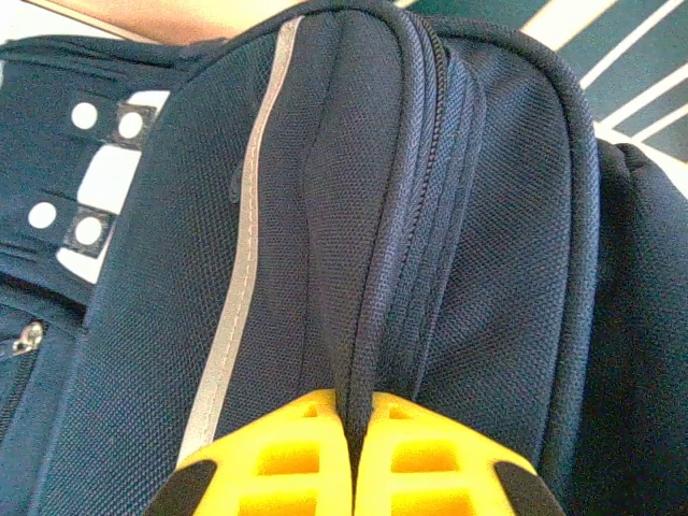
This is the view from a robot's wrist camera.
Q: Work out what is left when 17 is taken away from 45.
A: It's 28
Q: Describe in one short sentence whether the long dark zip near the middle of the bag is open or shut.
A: The visible part of the zip is shut.
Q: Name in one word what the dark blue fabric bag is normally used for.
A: Carrying
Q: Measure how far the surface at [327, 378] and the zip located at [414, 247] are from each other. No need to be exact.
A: 38 mm
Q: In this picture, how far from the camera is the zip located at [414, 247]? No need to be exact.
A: 90 mm
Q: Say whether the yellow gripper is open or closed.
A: Closed, pinching dark fabric
